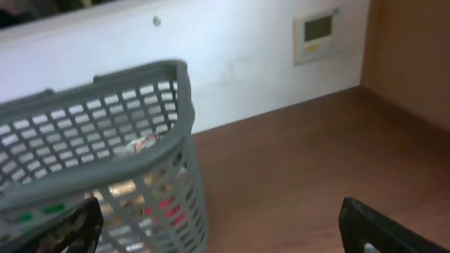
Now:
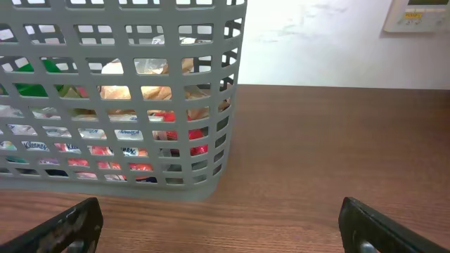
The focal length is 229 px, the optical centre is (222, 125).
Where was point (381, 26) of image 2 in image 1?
[292, 60]
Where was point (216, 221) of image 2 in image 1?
out of view
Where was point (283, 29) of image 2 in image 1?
[217, 80]
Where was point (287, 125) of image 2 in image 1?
[242, 163]
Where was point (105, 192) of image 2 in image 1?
out of view
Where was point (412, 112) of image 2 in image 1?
[330, 120]
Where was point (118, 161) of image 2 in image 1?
out of view
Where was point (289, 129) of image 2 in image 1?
[243, 167]
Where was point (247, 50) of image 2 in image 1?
[193, 103]
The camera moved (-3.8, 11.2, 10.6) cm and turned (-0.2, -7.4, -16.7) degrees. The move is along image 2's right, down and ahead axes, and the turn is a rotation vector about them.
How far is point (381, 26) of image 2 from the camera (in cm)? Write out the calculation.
In image 1: (292, 60)
Lens distortion: small
Without the rotation = (292, 60) rotated by (0.2, 7.4, 16.7) degrees = (343, 84)
Shift in y = 84 - 26 = 58 px
Pixels from centre = 84 - 125 = -41 px
Depth = (focal length · move down - pixels from centre · move ahead) / shift = (229 · 11.2 - (-41) · 10.6) / 58 = (2564.8 - (-434.6)) / 58 = 2999.4 / 58 = 51.7 cm
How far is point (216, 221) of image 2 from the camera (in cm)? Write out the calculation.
In image 1: out of view, so can't triangulate
Estimated depth ≈ 27.1 cm
